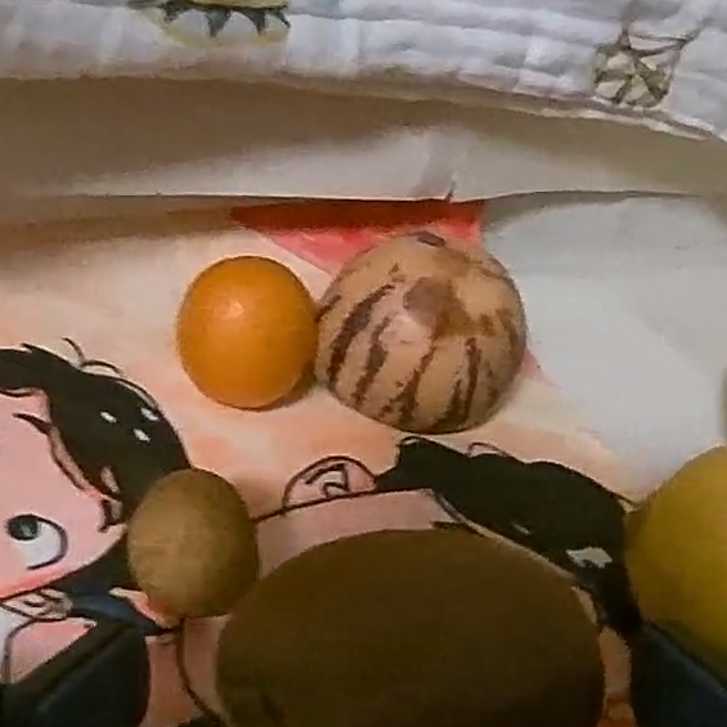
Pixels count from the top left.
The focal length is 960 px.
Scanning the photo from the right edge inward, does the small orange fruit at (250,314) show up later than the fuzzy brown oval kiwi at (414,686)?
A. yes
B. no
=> A
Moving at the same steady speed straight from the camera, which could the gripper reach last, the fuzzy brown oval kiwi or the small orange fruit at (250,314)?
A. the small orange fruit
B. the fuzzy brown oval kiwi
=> A
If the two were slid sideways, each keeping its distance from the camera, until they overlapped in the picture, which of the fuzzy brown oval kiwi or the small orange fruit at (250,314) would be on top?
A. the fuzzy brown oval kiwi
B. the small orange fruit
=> A
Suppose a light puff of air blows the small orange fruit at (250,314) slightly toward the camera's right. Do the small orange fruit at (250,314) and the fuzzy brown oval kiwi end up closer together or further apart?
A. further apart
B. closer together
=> B
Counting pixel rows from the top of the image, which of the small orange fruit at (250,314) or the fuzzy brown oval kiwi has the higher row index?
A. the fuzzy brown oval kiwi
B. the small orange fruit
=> A
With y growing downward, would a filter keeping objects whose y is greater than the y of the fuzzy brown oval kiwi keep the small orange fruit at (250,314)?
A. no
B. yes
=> A
